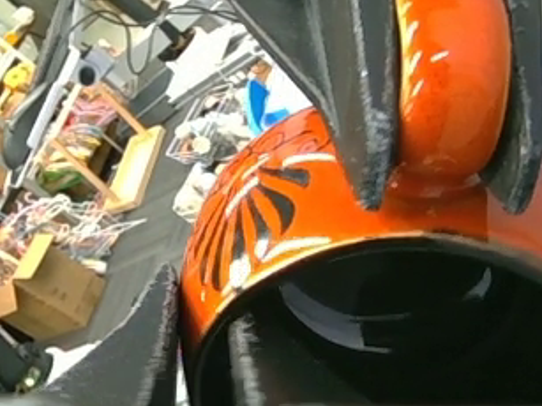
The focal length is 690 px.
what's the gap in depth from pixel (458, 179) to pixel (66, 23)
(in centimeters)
roughly 77.5 cm
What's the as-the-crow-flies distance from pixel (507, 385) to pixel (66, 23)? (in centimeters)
roughly 84.2 cm
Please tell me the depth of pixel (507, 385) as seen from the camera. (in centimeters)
roughly 14.5 cm
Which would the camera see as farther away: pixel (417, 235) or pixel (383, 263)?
pixel (383, 263)
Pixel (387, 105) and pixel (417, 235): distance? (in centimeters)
roughly 2.0 cm
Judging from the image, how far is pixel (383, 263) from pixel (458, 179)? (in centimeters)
roughly 4.9 cm
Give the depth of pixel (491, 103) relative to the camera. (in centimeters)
roughly 9.4 cm
